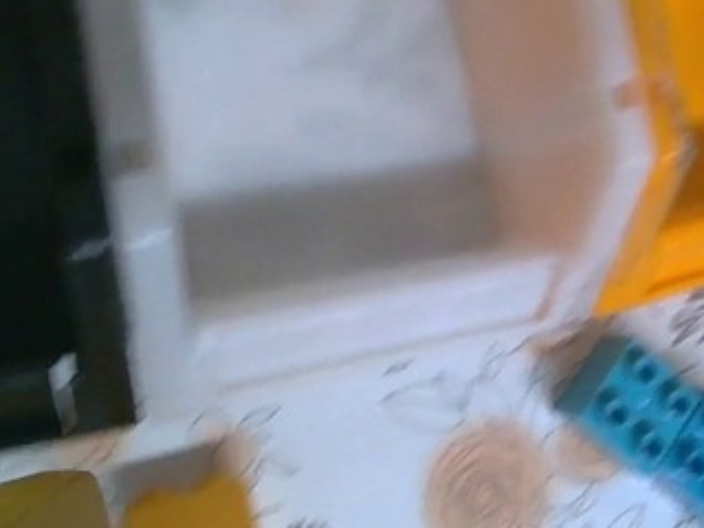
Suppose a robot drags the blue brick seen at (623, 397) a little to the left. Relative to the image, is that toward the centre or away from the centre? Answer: Toward the centre
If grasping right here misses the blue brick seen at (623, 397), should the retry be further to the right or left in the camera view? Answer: Right
